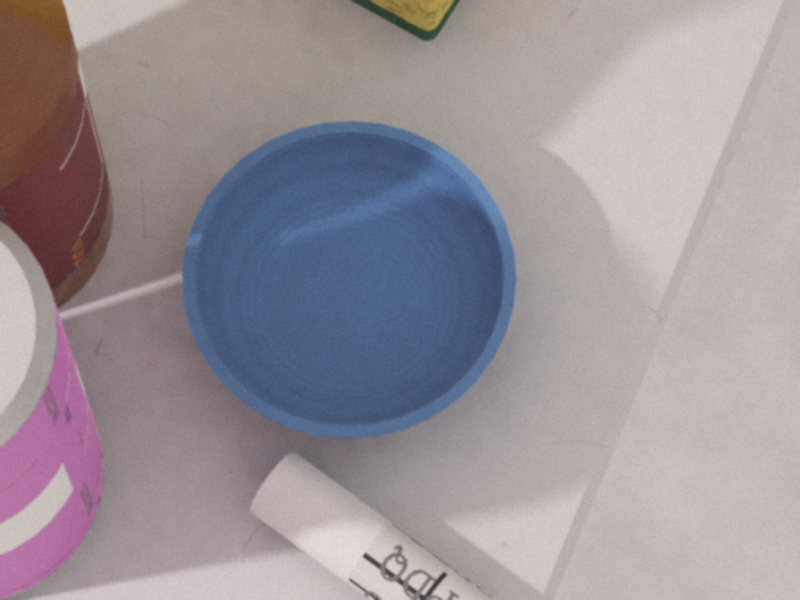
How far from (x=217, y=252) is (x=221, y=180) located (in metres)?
0.019

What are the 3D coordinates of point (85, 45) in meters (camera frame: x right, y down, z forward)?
(-0.083, -0.067, 0.807)

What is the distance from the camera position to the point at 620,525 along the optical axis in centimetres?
171.3

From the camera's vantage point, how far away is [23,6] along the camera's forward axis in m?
0.677

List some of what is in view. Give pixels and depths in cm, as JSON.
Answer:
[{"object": "bowl", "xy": [349, 279], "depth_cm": 78.3}]

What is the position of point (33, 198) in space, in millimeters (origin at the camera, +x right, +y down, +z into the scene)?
(-85, -24, 712)

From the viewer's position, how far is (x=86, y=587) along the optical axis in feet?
2.499

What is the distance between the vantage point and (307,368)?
775 millimetres

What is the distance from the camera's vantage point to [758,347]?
1.745 m

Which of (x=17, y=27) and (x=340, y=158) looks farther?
(x=340, y=158)

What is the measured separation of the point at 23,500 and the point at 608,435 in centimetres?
16.0

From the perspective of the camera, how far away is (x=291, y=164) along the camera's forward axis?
30.71 inches

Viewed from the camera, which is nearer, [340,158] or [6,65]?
[6,65]

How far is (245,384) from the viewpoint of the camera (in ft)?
2.496

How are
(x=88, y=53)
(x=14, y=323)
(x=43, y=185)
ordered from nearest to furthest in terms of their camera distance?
(x=14, y=323) < (x=43, y=185) < (x=88, y=53)

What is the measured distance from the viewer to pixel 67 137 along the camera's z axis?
0.706 m

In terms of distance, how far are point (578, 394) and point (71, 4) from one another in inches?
6.70

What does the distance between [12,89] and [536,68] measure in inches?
7.04
